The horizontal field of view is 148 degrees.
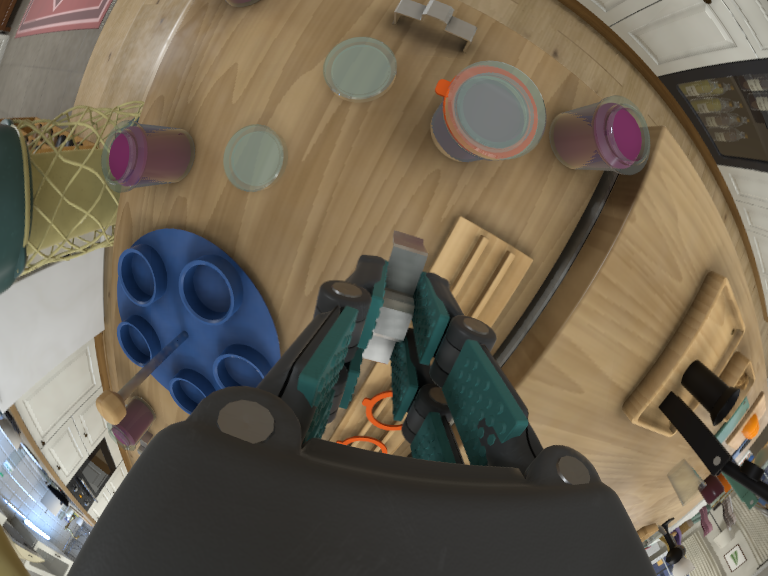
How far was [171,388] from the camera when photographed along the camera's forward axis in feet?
0.952

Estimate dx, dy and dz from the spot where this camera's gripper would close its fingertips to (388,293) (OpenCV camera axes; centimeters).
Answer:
(0.0, -1.6, 0.6)

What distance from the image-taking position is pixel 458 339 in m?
0.087

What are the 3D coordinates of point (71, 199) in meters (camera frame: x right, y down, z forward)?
(-0.942, -0.267, 0.509)

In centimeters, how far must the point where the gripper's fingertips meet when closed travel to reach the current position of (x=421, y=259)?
3.5

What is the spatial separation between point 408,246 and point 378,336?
1.71 inches

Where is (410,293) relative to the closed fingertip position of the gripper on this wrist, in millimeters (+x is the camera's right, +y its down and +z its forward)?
(10, -16, 11)

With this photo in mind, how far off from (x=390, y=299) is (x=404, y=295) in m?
0.011

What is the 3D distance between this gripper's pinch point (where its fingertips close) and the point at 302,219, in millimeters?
155

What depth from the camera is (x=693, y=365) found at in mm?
214

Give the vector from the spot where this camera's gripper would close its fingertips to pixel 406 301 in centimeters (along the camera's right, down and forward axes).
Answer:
(0.8, -1.2, 0.4)

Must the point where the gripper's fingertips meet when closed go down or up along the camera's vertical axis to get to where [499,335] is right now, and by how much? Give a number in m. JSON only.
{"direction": "down", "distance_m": 0.029}

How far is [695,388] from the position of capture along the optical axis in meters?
0.200

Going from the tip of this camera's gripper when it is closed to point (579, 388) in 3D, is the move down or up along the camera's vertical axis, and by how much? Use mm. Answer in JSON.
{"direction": "down", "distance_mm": 83}

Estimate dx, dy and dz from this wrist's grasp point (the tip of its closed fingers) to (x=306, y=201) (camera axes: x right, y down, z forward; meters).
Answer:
(-0.067, -0.091, 0.109)

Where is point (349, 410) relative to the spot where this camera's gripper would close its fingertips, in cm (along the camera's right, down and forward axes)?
(-4.0, 11.7, 17.9)

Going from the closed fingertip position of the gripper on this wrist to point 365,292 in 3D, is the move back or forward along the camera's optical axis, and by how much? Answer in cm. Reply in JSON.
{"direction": "back", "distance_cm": 3.8}

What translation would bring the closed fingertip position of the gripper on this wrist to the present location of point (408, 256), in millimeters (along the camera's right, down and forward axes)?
(9, -32, 4)

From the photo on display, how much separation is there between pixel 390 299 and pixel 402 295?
0.034 feet

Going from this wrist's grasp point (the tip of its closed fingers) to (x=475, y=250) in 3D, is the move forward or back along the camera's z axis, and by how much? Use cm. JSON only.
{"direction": "forward", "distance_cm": 10.4}
